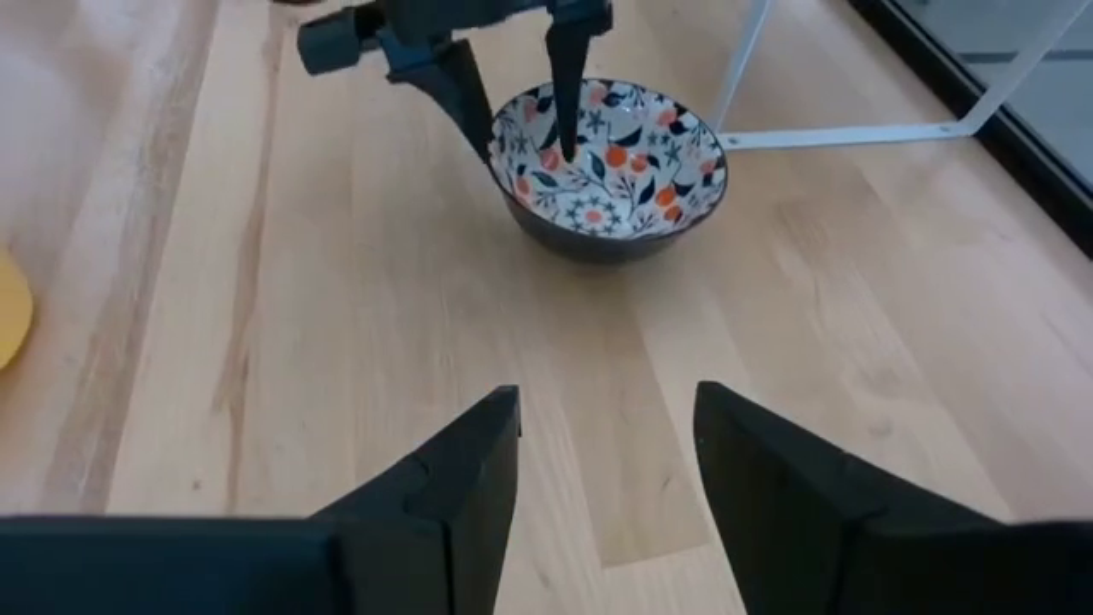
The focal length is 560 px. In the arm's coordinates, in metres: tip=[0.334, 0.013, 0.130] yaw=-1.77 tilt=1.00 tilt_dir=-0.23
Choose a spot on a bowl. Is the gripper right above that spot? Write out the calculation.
Bowl: pixel (605, 205)
Where the gripper would land: (560, 559)
Gap right in the image ≈ 0.027 m
Gap up in the image ≈ 0.189 m
Image right, in the arm's axes = (cos(yaw), sin(yaw)) = (cos(-1.77), sin(-1.77)) = (-0.198, -0.980)
Image up, in the arm's axes = (-sin(yaw), cos(yaw)) = (0.980, -0.198)
Move = gap right × image right + gap up × image up = 0.027 × (-0.198, -0.980) + 0.189 × (0.980, -0.198) = (0.180, -0.064) m
Goal = tip + move = (0.334, 0.013) + (0.180, -0.064) = (0.514, -0.051) m
Length of the move = √(0.180² + (-0.064)²) = 0.191 m
Lined up (within 0.02 m)? 0.191 ≥ 0.02, so no
